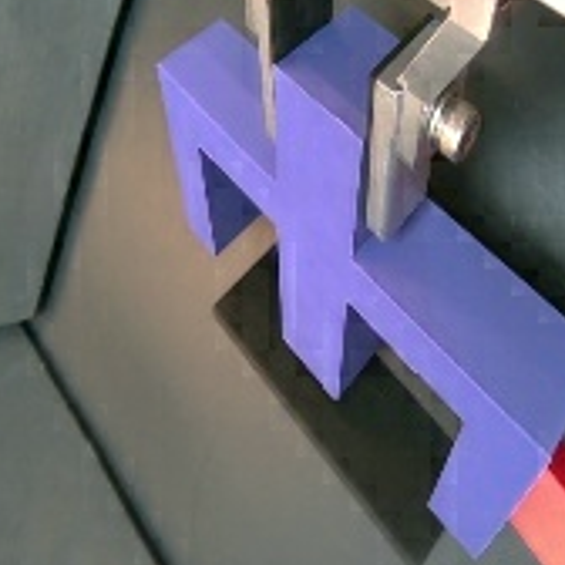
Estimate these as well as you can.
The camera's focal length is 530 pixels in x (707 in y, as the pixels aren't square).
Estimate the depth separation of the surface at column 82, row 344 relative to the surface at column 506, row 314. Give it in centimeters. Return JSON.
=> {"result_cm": 22.5}
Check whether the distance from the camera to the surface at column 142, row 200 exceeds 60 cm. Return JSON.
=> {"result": false}
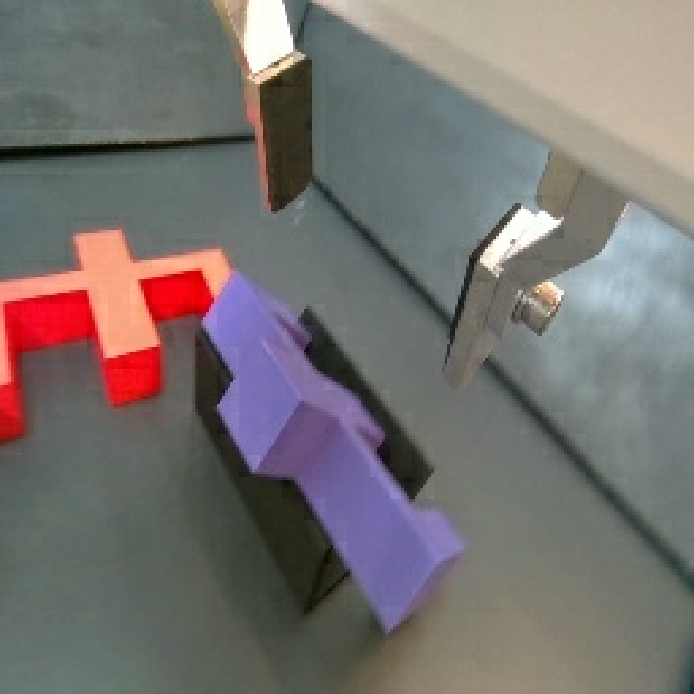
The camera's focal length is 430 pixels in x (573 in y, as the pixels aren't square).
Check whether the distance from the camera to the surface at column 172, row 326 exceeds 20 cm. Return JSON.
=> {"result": true}
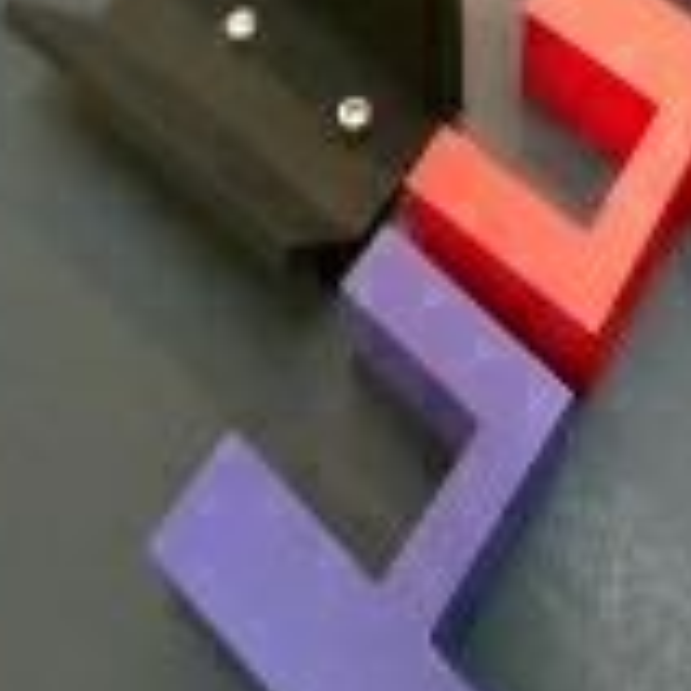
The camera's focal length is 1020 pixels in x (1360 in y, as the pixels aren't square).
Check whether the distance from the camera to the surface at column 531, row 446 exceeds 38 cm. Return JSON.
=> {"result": false}
